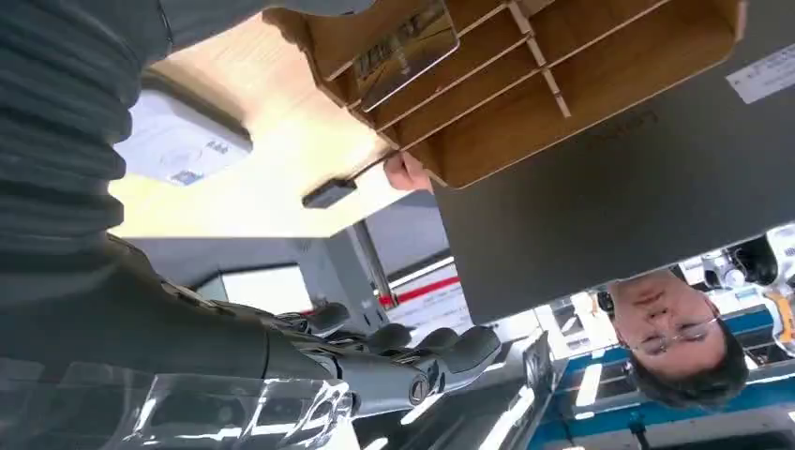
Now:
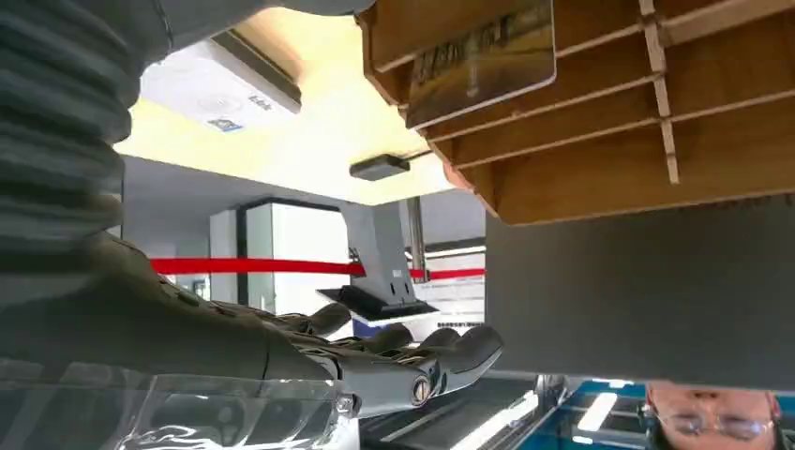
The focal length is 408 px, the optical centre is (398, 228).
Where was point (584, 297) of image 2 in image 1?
[535, 237]
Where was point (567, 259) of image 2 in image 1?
[512, 212]
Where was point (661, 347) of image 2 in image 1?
[603, 255]
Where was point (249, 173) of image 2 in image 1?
[208, 230]
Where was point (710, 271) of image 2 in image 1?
[619, 185]
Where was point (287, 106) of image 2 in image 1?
[241, 145]
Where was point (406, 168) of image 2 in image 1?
[353, 187]
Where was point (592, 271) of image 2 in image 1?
[534, 215]
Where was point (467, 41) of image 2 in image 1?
[390, 40]
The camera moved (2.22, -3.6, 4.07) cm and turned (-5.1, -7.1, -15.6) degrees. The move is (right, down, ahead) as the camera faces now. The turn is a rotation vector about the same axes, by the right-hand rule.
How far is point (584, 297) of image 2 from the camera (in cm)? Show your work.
Match in image 1: (535, 237)
Lens distortion: small
Without the rotation = (535, 237) rotated by (5.1, 7.1, 15.6) degrees = (590, 246)
Shift in y = 246 - 297 = -51 px
Pixels from centre = 246 - 228 = 18 px
Depth = (focal length * move down - pixels from centre * move ahead) / shift = (408 * (-3.6) - 18 * 4.07) / (-51) = (-1468.8 - 73.26) / (-51) = -1542.06 / (-51) = 30.2 cm
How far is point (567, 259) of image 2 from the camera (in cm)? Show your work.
Match in image 1: (512, 212)
Lens distortion: small
Without the rotation = (512, 212) rotated by (5.1, 7.1, 15.6) degrees = (574, 214)
Shift in y = 214 - 259 = -45 px
Pixels from centre = 214 - 228 = -14 px
Depth = (focal length * move down - pixels from centre * move ahead) / shift = (408 * (-3.6) - (-14) * 4.07) / (-45) = (-1468.8 - (-56.98)) / (-45) = -1411.82 / (-45) = 31.4 cm
